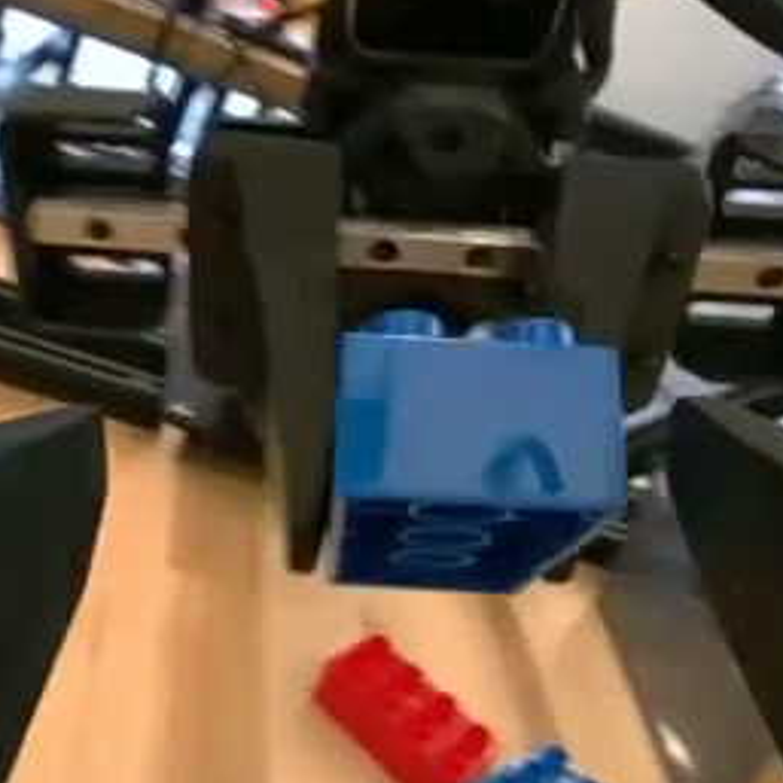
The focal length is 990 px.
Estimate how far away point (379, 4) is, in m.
0.204
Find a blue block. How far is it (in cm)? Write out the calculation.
Location: (479, 418)
Edge pixels: (337, 448), (624, 461)
Apparent size = sqrt((624 - 337)**2 + (461 - 448)**2) = 287 px
True size ~ 3.6 cm
Distance from the camera = focal length * true size / apparent size = 990 * 3.6 / 287 = 12.4 cm
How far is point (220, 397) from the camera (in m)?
0.508
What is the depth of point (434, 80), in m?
0.214
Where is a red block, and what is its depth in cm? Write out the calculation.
Location: (379, 696)
Edge pixels: (370, 754), (434, 689)
Apparent size = sqrt((434 - 370)**2 + (754 - 689)**2) = 91 px
True size ~ 3.3 cm
Distance from the camera = focal length * true size / apparent size = 990 * 3.3 / 91 = 35.9 cm
